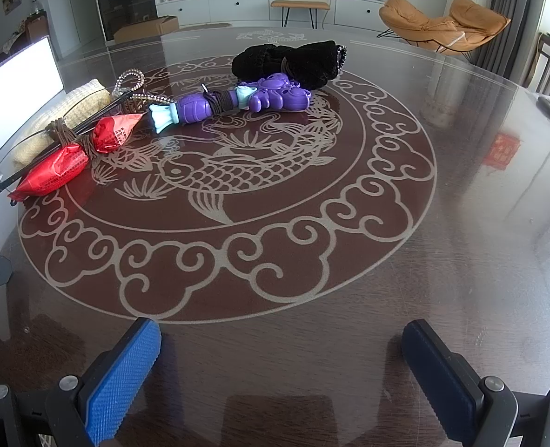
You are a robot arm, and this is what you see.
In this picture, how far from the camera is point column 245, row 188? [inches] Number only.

6.5

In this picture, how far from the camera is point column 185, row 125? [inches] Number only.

8.4

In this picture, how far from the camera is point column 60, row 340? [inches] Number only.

4.1

